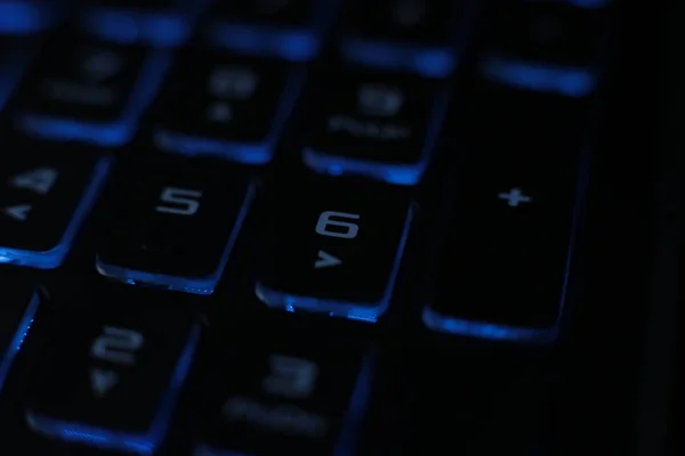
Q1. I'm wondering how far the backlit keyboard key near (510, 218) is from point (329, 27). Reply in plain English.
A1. About 4.0 cm apart.

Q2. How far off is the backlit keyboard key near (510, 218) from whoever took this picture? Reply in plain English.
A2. About 16.0 cm.

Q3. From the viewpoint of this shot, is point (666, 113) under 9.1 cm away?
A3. no

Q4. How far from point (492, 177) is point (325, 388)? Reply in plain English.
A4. The distance is about 3.3 cm.

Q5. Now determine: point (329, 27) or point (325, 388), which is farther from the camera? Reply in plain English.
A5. The more distant is point (329, 27).

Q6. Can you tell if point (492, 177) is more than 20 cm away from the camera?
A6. no

